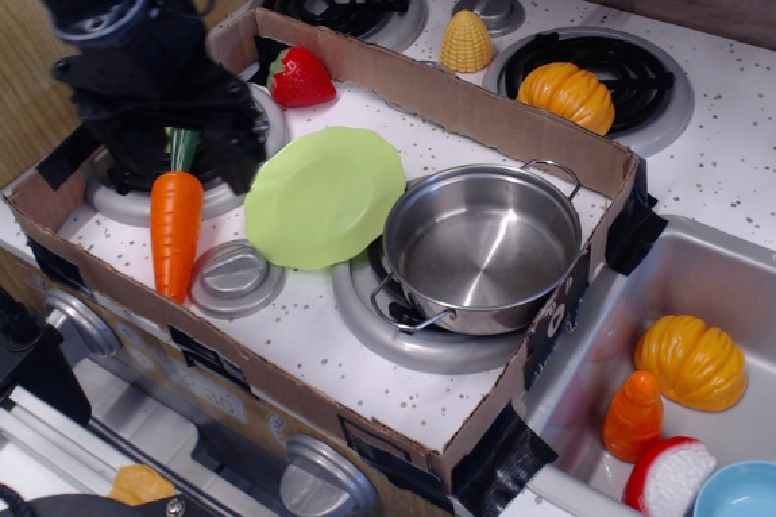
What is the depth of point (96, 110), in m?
0.38
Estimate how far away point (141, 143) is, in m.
0.41
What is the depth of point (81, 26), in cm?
31.6
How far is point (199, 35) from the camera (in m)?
0.37
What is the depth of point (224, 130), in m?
0.35
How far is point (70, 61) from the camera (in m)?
0.38
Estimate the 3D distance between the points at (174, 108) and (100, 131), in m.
0.04
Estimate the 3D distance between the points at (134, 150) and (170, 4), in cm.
8.7
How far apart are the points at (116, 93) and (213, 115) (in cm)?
4.3
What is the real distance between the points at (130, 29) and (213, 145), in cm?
6.1
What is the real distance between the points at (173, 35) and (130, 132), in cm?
6.8
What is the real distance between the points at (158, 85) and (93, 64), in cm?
2.7
